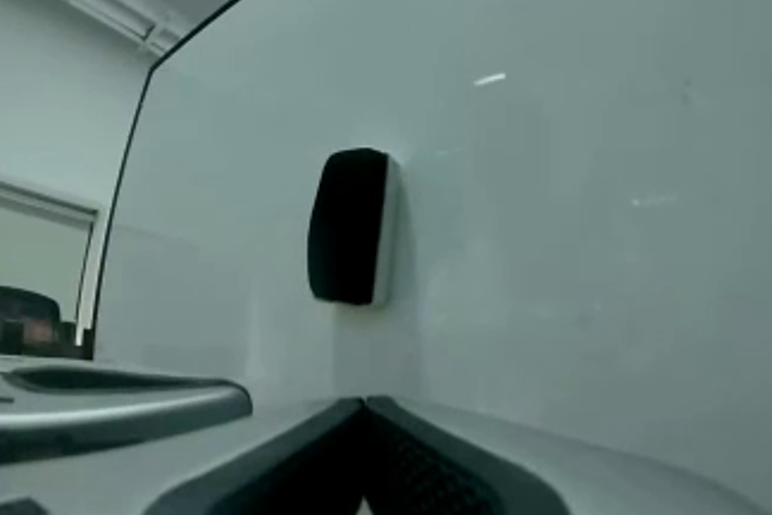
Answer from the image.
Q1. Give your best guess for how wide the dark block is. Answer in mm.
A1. Around 58 millimeters.

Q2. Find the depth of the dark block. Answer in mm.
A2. Around 246 millimeters.

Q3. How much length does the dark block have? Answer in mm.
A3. Around 109 millimeters.

